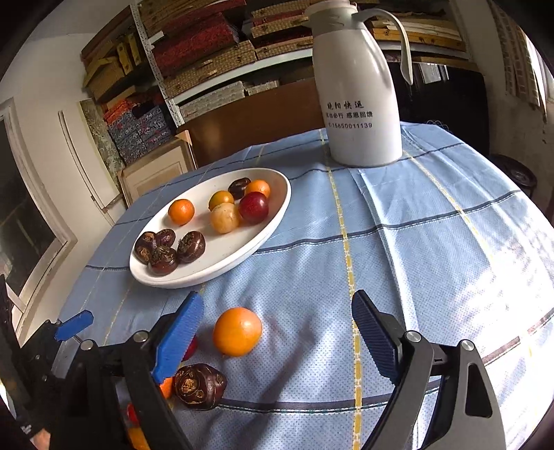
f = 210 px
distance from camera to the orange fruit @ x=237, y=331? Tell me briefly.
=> 5.7 inches from the camera.
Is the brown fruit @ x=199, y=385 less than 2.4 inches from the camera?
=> no
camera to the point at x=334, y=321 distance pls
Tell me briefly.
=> Roughly 6.1 inches.
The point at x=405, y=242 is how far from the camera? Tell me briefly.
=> 7.4 inches or so.
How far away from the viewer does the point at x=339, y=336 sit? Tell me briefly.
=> Roughly 5.7 inches from the viewpoint.
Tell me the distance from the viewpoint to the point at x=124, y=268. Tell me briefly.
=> About 12.3 inches.
